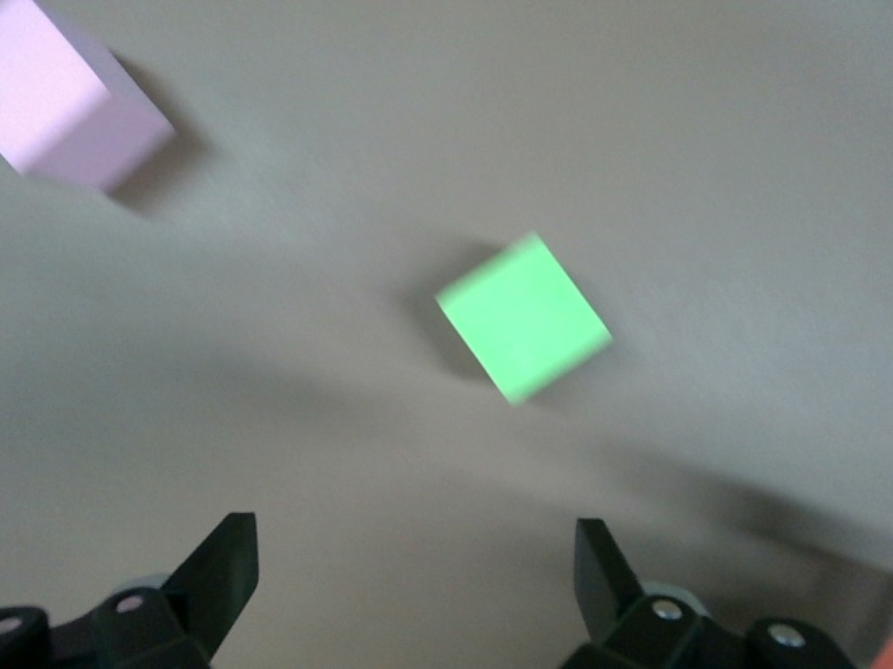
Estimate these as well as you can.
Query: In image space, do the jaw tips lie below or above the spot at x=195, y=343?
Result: Below.
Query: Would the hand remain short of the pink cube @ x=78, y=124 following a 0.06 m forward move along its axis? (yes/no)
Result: Yes.
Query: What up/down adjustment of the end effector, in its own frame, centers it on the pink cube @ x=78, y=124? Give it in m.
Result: 0.158 m up.
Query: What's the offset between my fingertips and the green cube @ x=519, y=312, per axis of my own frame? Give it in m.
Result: 0.043 m right / 0.067 m up / 0.104 m forward.
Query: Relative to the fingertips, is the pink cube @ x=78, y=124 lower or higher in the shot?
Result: Higher.
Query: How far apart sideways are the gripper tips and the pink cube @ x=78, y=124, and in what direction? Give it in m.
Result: 0.171 m left.
